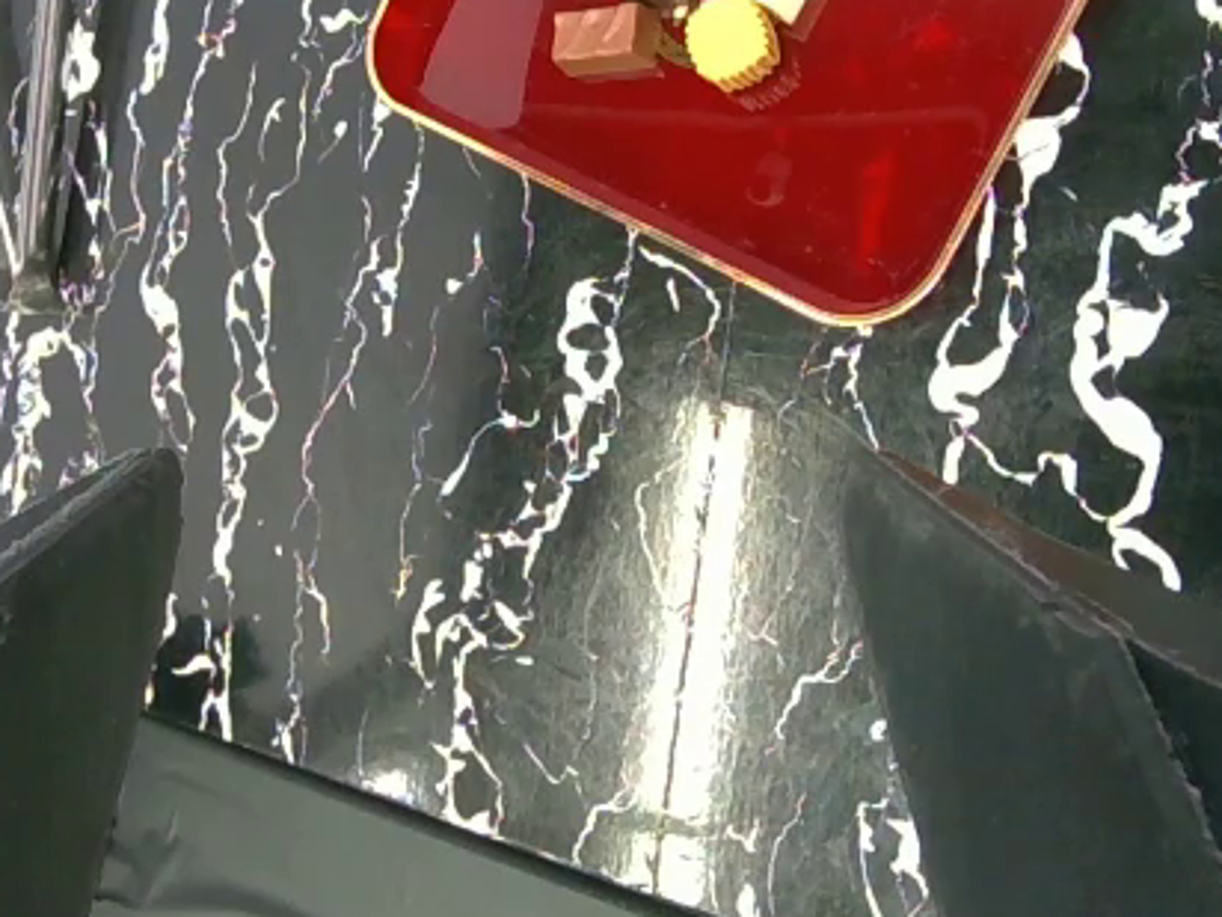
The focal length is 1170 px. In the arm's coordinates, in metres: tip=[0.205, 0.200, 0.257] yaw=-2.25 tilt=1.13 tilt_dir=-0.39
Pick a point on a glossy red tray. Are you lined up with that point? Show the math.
Glossy red tray: pixel (834, 197)
Going straight down, the gripper lands at: (930, 508)
Gap right in the picture ≈ -0.022 m
Gap up in the picture ≈ 0.100 m
Picture right, in the arm's axes = (cos(yaw), sin(yaw)) = (cos(-2.25), sin(-2.25)) = (-0.628, -0.778)
Picture up, in the arm's axes = (-sin(yaw), cos(yaw)) = (0.778, -0.628)
Move = gap right × picture right + gap up × picture up = -0.022 × (-0.628, -0.778) + 0.100 × (0.778, -0.628) = (0.092, -0.046) m
Goal = tip + move = (0.205, 0.200) + (0.092, -0.046) = (0.297, 0.154) m
Distance to move = √(0.092² + (-0.046)²) = 0.103 m
Lined up (within 0.02 m)? 0.103 ≥ 0.02, so no
